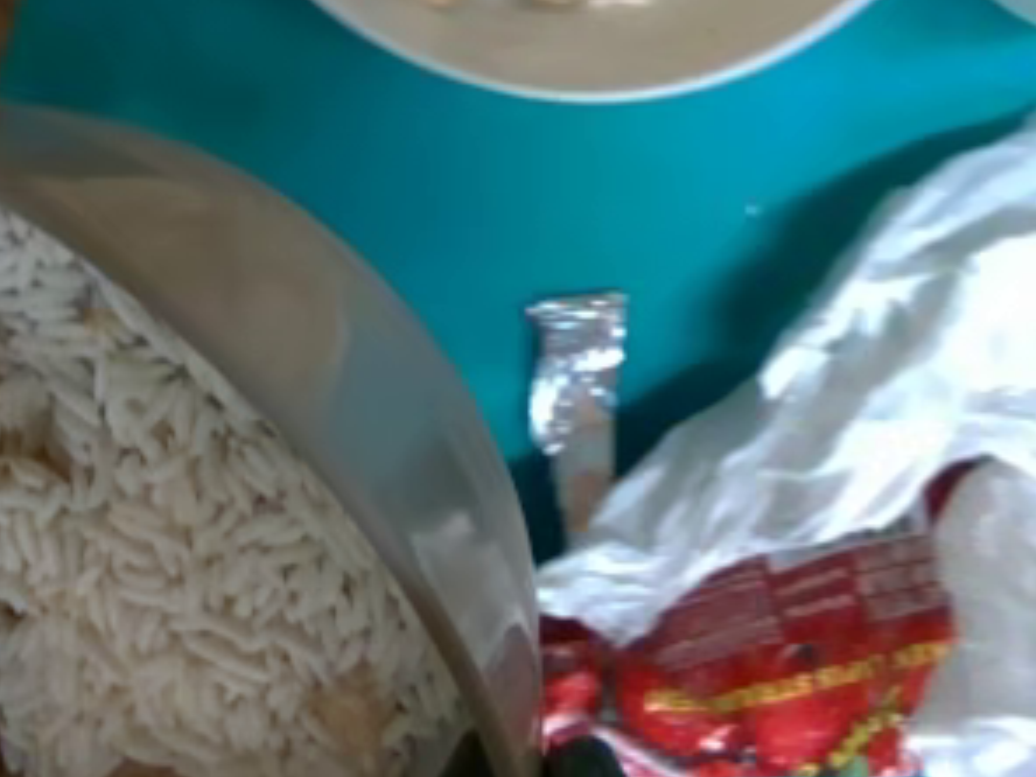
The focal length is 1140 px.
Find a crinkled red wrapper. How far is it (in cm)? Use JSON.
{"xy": [768, 687], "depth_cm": 20.7}
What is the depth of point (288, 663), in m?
0.12
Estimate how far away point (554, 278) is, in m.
0.22
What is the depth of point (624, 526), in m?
0.21
